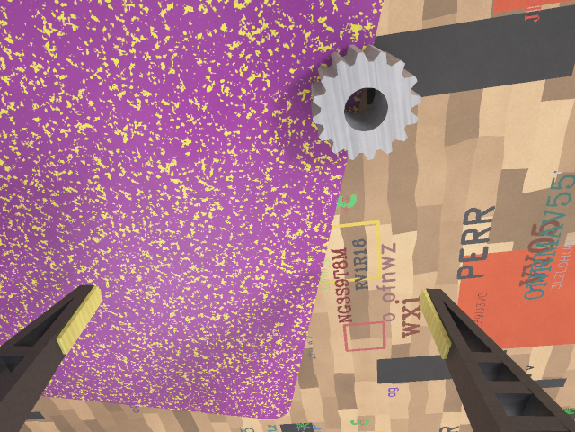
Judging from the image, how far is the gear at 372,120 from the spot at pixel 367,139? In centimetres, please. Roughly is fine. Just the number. 1
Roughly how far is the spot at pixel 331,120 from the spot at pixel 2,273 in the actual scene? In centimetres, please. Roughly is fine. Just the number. 18
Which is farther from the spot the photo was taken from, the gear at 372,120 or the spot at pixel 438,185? spot at pixel 438,185
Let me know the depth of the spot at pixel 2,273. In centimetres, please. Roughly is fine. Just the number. 18
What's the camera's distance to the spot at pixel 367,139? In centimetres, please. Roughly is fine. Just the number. 11
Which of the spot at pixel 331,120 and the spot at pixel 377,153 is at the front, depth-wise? spot at pixel 331,120
